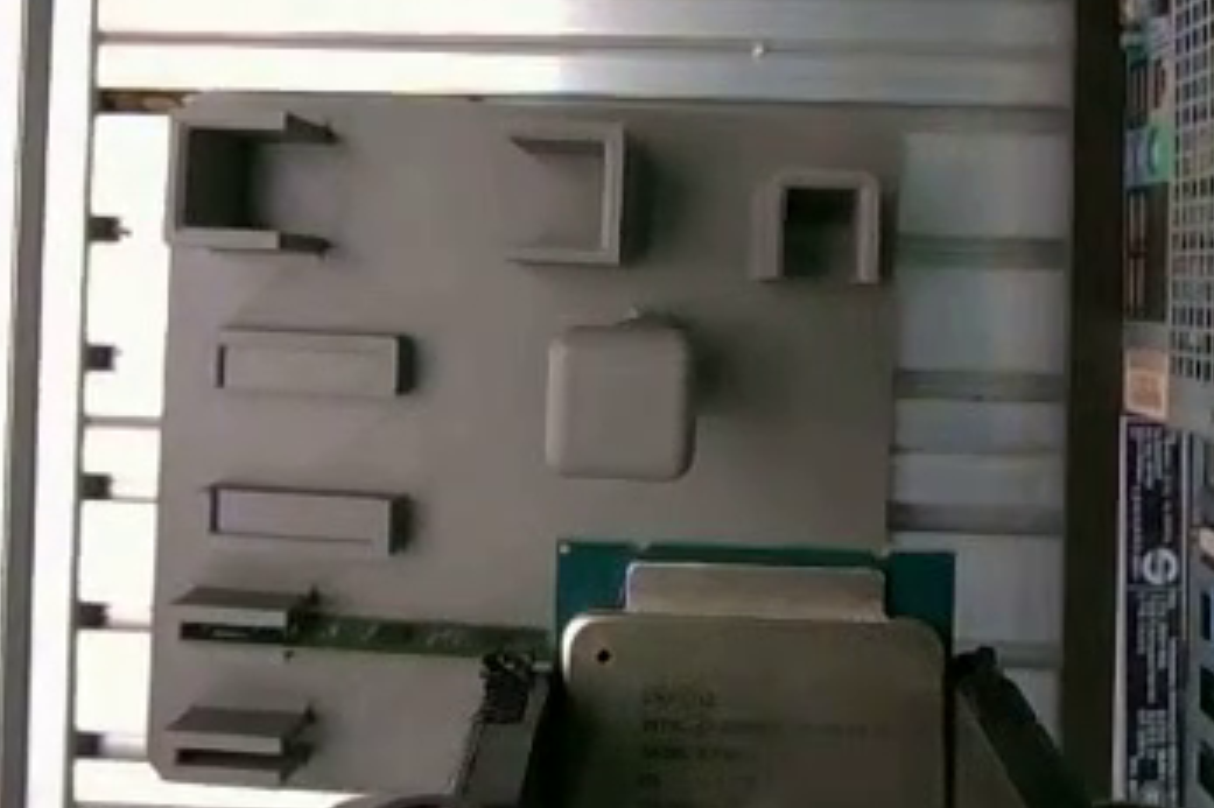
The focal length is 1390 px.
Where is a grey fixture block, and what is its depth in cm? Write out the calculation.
Location: (620, 379)
Endpoints: (620, 323), (620, 477)
Apparent size = 477 - 323 = 154 px
True size ~ 3.0 cm
Distance = focal length * true size / apparent size = 1390 * 3.0 / 154 = 27.1 cm
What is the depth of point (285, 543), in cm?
40.5
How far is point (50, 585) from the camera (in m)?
0.426
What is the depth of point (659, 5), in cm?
42.0
